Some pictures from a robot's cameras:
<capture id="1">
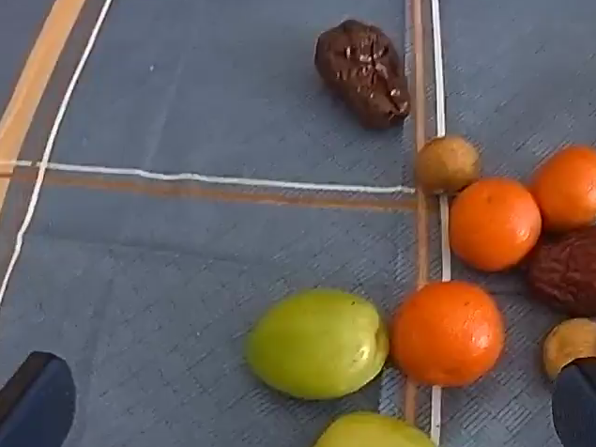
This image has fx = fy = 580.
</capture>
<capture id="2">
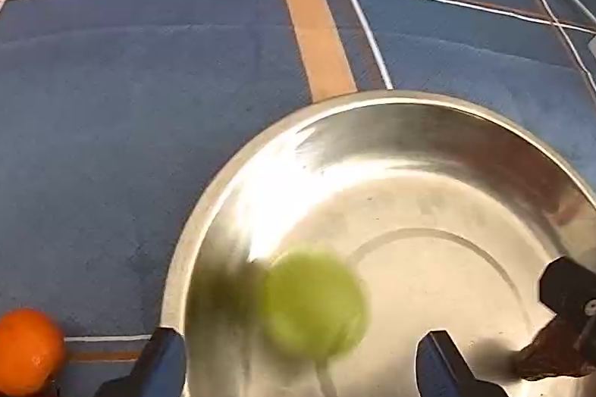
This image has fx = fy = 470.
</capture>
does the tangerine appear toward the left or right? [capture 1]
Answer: Right
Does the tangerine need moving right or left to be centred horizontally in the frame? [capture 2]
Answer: Right
